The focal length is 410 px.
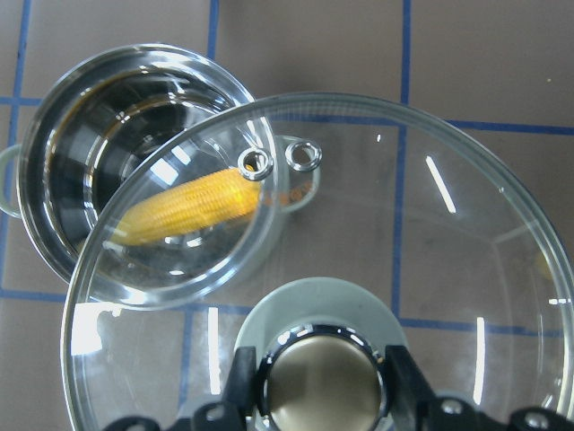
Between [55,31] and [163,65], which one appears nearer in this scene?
[163,65]

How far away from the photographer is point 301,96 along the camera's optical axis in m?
0.219

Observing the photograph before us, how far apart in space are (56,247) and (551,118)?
1.833 ft

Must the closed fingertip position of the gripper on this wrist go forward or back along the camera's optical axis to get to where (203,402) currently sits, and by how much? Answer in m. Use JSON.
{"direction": "back", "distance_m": 0.045}

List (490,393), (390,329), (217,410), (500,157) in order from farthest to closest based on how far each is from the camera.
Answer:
(500,157)
(490,393)
(390,329)
(217,410)

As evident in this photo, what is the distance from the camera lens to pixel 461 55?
502 mm

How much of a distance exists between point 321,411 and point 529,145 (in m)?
0.471

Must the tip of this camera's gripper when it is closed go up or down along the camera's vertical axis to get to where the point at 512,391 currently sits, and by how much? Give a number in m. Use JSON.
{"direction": "down", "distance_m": 0.039}

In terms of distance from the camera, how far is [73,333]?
20.8 cm

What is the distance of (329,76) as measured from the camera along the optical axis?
0.505 metres

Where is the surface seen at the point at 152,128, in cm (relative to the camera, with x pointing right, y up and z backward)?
(-15.2, 9.2, -45.3)

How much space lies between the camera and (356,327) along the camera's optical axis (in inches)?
6.35

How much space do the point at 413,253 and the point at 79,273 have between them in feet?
1.136

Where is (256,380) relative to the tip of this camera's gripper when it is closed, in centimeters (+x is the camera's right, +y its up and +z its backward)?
(-2.3, 0.1, 1.4)

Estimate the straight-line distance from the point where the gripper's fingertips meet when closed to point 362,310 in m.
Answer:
0.029

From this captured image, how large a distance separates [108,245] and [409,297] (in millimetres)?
356

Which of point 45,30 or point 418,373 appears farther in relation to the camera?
point 45,30

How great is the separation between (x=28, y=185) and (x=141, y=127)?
0.124 meters

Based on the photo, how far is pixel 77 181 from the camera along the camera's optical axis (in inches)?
16.73

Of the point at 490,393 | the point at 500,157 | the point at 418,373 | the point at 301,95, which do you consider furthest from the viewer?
the point at 500,157

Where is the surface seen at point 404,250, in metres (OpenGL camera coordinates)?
(0.124, -0.042, -0.460)

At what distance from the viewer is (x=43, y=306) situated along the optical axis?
19.73 inches

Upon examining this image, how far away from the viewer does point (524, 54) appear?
500 millimetres

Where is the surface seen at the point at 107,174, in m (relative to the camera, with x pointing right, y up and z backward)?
(-0.200, 0.041, -0.446)

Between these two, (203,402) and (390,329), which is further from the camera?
(390,329)

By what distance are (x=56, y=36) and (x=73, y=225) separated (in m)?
0.270

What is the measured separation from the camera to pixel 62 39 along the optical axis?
516 mm
